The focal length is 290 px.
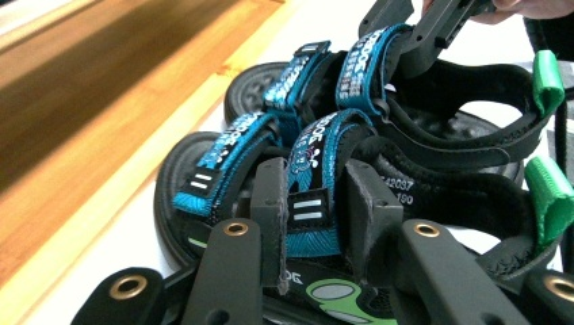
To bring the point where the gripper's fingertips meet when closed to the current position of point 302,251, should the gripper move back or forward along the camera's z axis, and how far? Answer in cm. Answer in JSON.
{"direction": "back", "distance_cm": 3.2}

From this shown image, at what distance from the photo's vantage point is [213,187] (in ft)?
0.352

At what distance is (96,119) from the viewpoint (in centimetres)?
22.1

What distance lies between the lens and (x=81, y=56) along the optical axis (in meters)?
0.267

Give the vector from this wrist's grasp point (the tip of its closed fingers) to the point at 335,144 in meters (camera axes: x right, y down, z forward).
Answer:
(0.005, -0.013, -0.022)

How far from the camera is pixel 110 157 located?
7.90 inches

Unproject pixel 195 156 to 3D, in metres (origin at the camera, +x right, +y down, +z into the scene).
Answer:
(-0.052, -0.004, 0.167)

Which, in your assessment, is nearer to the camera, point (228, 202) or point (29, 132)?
point (228, 202)

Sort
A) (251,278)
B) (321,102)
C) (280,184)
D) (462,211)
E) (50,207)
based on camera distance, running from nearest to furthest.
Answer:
(251,278), (280,184), (462,211), (321,102), (50,207)

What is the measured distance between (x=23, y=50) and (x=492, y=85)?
36.9 cm

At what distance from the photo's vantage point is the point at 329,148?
91 millimetres

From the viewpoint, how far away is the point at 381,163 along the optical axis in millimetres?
114

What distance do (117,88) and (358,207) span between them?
0.242m

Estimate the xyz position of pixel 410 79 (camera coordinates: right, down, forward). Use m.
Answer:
(0.069, -0.047, 0.164)

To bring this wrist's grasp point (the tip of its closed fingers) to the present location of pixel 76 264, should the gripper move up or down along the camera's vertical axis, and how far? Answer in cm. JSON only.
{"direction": "down", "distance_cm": 4.8}

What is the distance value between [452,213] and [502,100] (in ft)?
0.241

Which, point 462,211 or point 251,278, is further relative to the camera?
point 462,211

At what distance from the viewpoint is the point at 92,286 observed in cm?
15.6

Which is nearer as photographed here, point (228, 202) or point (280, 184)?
point (280, 184)

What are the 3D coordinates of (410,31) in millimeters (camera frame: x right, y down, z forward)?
(60, -64, 143)

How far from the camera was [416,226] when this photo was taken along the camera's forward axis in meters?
0.065

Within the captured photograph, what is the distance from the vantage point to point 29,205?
0.584 ft

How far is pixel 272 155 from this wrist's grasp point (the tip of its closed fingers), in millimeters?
31

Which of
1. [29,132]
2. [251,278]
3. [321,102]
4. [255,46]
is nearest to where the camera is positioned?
[251,278]

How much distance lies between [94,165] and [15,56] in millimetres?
165

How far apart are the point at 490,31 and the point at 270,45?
0.246 metres

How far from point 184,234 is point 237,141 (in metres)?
0.043
